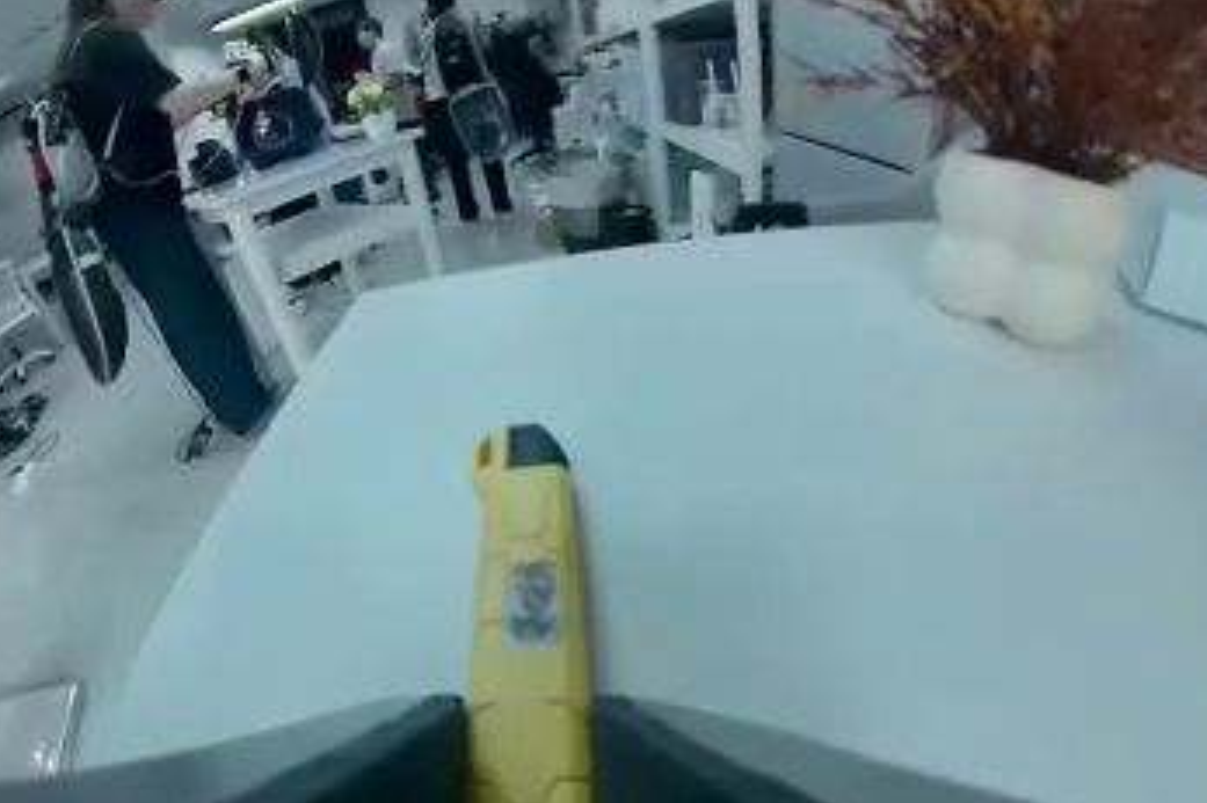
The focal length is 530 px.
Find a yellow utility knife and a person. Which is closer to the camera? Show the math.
Yellow utility knife: pixel (530, 672), depth ≈ 11.2 cm
Person: pixel (137, 196), depth ≈ 120.0 cm
Comparison: 11.2 < 120.0
Closer: yellow utility knife
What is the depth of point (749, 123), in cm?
108.1
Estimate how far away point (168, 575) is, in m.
1.264
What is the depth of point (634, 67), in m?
1.876
